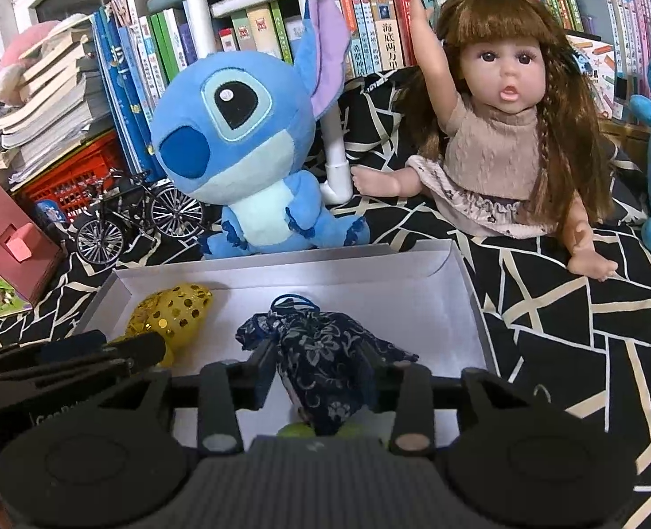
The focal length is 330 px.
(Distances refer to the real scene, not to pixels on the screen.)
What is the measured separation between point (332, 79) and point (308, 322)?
0.18m

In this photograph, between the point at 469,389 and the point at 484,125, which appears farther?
the point at 484,125

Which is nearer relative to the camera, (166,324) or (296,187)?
(166,324)

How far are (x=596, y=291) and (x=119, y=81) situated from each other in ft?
1.70

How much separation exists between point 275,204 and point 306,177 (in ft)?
0.11

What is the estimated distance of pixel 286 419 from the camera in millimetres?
177

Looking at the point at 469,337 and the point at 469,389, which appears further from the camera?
the point at 469,337

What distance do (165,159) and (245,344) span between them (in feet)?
0.49

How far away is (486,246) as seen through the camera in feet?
0.87

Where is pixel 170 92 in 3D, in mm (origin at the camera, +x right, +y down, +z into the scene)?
(-120, -136, 213)

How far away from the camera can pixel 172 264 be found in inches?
10.29

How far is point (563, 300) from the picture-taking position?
20.6 centimetres

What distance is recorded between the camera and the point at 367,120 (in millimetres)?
316

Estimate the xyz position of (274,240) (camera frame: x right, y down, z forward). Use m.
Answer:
(-0.042, -0.020, 0.266)

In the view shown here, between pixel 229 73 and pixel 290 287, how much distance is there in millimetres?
167

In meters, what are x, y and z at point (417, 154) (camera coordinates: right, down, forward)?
(0.093, -0.110, 0.310)

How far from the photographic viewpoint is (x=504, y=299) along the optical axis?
8.53 inches

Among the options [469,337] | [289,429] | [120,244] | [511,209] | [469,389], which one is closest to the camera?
[469,389]

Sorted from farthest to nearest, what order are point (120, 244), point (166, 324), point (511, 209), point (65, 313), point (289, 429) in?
point (120, 244)
point (65, 313)
point (511, 209)
point (166, 324)
point (289, 429)

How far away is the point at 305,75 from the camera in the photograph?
22.4 cm

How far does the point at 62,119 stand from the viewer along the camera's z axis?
0.894ft

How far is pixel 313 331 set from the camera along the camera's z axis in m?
0.18

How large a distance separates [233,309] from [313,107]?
0.17 meters
